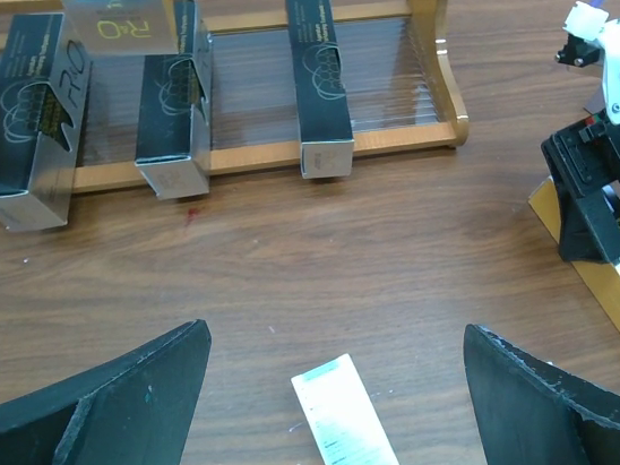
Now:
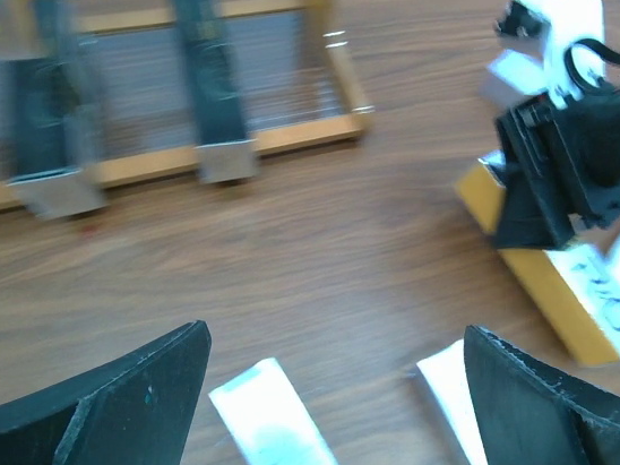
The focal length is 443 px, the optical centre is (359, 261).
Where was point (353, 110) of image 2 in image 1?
[452, 118]
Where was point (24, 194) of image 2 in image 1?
[144, 174]
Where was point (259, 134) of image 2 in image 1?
[357, 135]
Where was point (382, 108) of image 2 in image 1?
[483, 117]
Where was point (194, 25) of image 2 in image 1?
[306, 27]
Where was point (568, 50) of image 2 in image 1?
moved
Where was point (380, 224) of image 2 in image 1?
[468, 234]
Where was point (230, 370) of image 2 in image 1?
[308, 361]
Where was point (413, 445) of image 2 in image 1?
[481, 464]
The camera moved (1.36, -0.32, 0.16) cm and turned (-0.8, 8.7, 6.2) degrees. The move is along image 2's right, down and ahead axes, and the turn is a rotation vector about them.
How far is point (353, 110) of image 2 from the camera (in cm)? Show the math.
Match in image 1: (452, 118)
Lens distortion: small
Corrected for the turn = (452, 118) rotated by (0.8, -8.7, -6.2) degrees = (368, 108)
Disparity in x = 368 - 353 = 15 px
Pixels from centre = 368 - 359 = 9 px
Depth = (focal length * move right - pixels from centre * move ahead) / disparity = (443 * 1.36 - 9 * 0.16) / 15 = (602.48 - 1.44) / 15 = 601.04 / 15 = 40.1 cm
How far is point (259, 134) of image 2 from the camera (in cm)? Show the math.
Match in image 1: (357, 135)
Lens distortion: small
Corrected for the turn = (357, 135) rotated by (0.8, -8.7, -6.2) degrees = (275, 131)
Disparity in x = 275 - 259 = 16 px
Pixels from centre = 275 - 359 = -84 px
Depth = (focal length * move right - pixels from centre * move ahead) / disparity = (443 * 1.36 - (-84) * 0.16) / 16 = (602.48 - (-13.44)) / 16 = 615.92 / 16 = 38.5 cm
